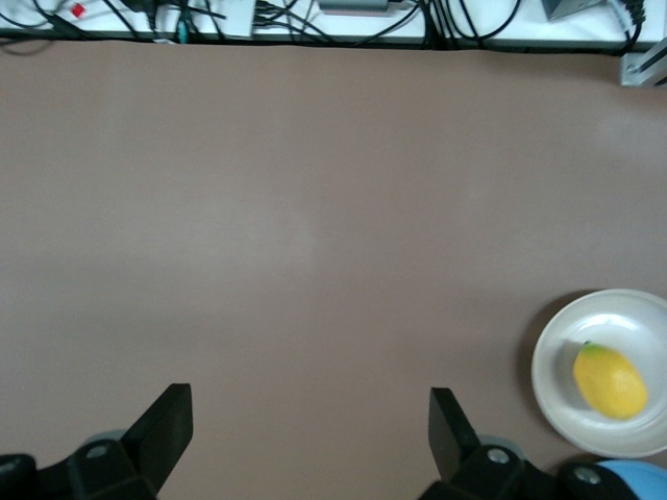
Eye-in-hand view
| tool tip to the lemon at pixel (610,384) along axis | 259 mm |
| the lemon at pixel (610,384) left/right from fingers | 304 mm to the right |
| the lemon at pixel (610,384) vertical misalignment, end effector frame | 101 mm down |
